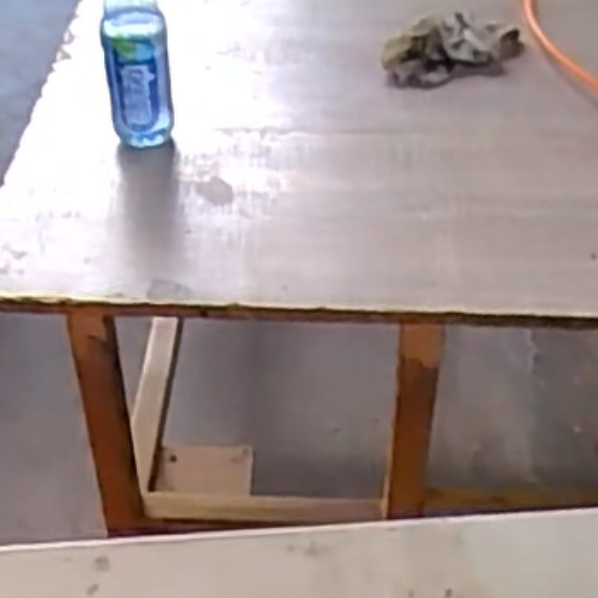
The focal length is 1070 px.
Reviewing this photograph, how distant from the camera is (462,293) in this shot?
3.164 feet

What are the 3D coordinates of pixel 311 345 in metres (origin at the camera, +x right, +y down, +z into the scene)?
(0.021, 0.077, 1.782)

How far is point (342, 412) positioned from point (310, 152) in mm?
799

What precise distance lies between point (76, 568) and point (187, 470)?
741 millimetres

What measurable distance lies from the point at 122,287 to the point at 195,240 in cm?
8.7

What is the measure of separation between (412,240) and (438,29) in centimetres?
33.3

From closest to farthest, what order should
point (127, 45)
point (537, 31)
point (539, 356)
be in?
point (127, 45) → point (537, 31) → point (539, 356)

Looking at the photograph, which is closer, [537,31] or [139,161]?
[139,161]

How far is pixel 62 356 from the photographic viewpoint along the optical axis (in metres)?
1.91

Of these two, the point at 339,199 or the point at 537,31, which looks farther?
the point at 537,31

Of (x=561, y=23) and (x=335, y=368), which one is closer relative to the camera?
(x=561, y=23)

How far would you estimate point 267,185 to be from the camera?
1.09 m

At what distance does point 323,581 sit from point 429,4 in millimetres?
831

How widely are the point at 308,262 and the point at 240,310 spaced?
0.287 ft

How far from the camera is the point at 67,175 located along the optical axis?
1098 millimetres

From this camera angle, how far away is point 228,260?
3.336 feet

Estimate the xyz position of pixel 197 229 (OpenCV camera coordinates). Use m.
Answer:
(-0.099, -0.067, 1.043)

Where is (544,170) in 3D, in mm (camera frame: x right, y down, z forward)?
(256, -135, 1120)

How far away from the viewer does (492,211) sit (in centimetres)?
107.1

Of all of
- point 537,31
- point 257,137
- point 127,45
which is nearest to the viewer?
point 127,45

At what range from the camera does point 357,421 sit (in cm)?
186.3

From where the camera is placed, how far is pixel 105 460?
49.98 inches

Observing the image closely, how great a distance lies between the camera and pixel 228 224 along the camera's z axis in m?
1.05
